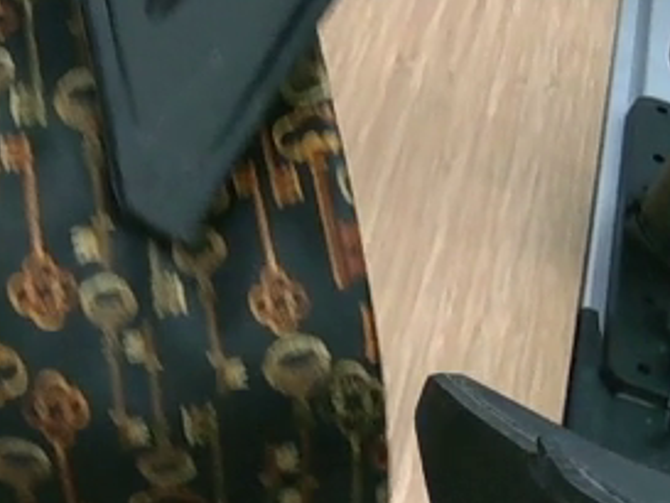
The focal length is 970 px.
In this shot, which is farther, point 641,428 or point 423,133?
point 423,133

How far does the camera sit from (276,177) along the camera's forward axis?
0.159 metres

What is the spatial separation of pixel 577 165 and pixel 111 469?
1.416 ft

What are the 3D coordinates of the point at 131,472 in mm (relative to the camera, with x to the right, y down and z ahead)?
(-32, 35, 150)

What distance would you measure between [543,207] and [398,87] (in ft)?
0.343

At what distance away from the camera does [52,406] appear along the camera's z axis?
14.6 centimetres

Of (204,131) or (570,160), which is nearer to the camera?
(204,131)

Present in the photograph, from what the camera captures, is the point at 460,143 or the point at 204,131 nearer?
the point at 204,131

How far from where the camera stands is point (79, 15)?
163mm

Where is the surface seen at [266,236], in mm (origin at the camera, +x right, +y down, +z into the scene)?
(-11, -2, 157)

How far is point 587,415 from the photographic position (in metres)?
0.435

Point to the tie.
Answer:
[158,423]

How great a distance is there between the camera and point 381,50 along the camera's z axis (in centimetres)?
56.9

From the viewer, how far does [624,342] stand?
45.6cm

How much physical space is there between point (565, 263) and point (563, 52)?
167mm

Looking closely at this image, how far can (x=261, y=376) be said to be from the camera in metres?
0.152

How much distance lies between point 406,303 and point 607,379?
92 millimetres

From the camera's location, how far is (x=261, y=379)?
15.2 centimetres
